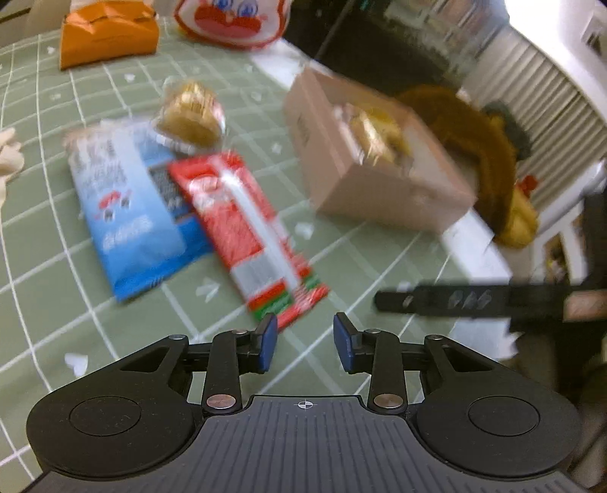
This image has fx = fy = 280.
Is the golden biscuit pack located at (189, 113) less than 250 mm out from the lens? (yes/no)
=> yes
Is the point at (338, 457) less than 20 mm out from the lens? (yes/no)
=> no
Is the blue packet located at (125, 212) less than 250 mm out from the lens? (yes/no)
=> yes
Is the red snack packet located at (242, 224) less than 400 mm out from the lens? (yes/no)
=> yes
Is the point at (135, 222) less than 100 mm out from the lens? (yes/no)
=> no
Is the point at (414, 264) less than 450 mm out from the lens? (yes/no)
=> yes
